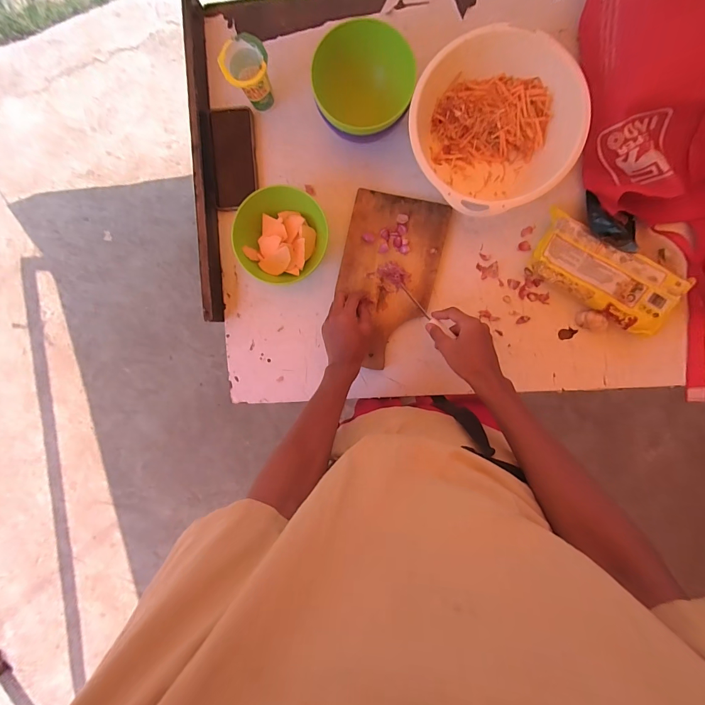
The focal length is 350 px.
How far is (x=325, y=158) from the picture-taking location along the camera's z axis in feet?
1.981

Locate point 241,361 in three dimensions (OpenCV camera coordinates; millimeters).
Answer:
(-205, 17, 652)

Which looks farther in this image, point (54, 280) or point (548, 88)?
point (54, 280)

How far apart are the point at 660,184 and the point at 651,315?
19.2cm

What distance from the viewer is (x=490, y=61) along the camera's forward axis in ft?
1.758

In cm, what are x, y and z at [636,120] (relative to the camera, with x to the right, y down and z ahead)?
(40.8, -33.3, 50.7)

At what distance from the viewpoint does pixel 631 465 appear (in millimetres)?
1353

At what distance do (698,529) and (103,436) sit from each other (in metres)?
2.379

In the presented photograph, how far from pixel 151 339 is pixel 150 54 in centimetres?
109.8

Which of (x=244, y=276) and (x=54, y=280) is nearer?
(x=244, y=276)

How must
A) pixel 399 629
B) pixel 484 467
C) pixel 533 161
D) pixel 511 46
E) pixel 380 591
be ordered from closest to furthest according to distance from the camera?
1. pixel 399 629
2. pixel 380 591
3. pixel 484 467
4. pixel 511 46
5. pixel 533 161

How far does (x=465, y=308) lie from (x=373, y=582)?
0.469m

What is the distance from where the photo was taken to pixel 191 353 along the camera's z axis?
4.738ft

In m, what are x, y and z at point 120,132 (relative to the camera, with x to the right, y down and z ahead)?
(-0.933, -0.885, 1.417)

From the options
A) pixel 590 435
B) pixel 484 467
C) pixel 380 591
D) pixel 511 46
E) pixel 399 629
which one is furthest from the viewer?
pixel 590 435

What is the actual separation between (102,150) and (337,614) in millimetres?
1847

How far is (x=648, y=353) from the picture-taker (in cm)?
59.8

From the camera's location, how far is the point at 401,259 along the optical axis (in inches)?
23.71

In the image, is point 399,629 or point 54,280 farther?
point 54,280

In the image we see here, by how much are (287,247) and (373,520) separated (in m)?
0.435

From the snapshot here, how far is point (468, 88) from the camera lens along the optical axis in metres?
0.554

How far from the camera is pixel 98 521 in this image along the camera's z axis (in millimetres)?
1519

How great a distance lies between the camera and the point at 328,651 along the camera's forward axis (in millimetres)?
191
